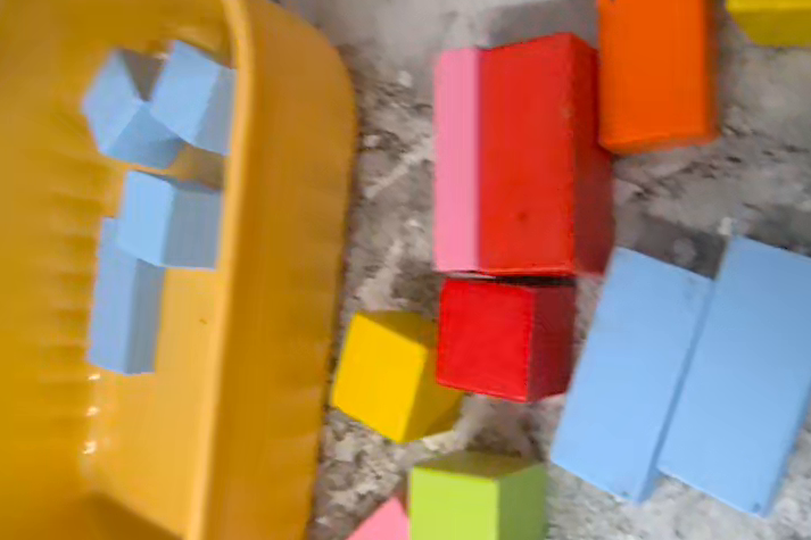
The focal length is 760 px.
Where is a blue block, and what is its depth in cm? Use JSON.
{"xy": [778, 296], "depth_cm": 18.7}
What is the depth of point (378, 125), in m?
0.276
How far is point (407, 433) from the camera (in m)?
0.232
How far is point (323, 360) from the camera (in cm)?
27.2
